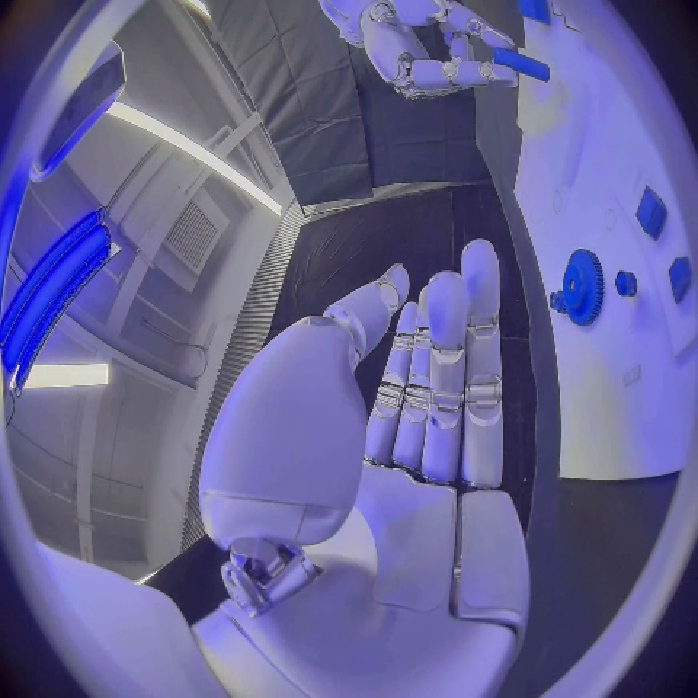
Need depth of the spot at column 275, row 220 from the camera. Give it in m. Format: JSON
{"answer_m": 1.574}
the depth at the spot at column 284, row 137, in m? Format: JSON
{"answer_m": 0.831}
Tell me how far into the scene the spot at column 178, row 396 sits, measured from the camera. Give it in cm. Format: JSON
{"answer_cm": 105.9}
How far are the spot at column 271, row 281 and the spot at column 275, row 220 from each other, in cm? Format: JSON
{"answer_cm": 70.0}
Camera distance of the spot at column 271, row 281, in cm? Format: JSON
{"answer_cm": 121.9}
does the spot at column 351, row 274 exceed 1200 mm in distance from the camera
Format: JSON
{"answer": false}
